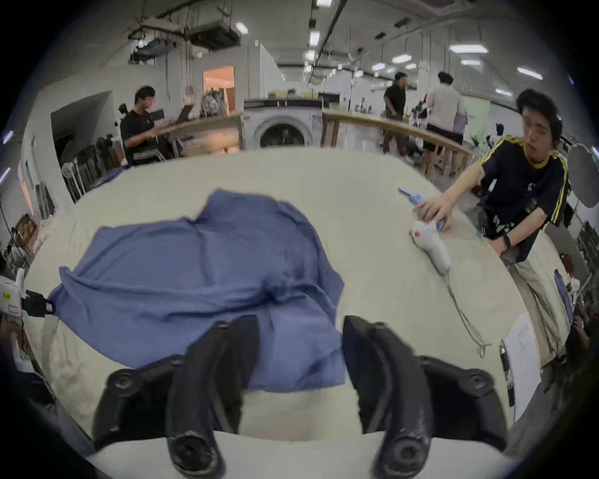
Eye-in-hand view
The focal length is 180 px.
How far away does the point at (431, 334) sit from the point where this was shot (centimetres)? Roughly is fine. From the viewpoint of this photo, the point at (431, 334) is 19 centimetres away.
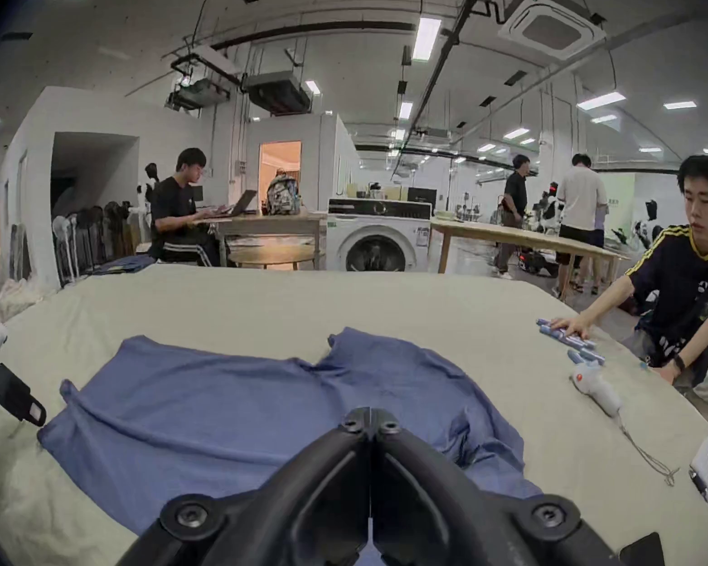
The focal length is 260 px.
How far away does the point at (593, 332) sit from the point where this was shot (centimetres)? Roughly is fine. From the viewpoint of this photo, the point at (593, 332) is 51 centimetres away.
